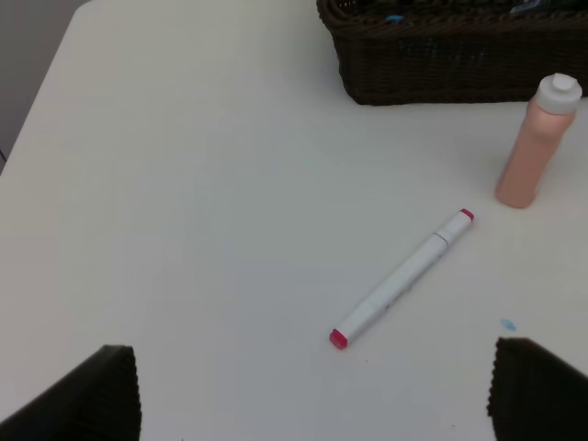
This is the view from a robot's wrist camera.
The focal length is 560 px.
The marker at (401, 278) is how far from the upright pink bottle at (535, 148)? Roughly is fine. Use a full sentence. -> Taking depth into account, the upright pink bottle and the marker are 5 inches apart.
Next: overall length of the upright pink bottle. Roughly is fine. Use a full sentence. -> At its longest, the upright pink bottle measures roughly 4 inches.
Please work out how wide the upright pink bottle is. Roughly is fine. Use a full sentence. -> The width across the upright pink bottle works out to 1 inch.
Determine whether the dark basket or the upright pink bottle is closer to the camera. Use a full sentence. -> In this photo, of the dark basket and the upright pink bottle, the one closer to the camera is the upright pink bottle.
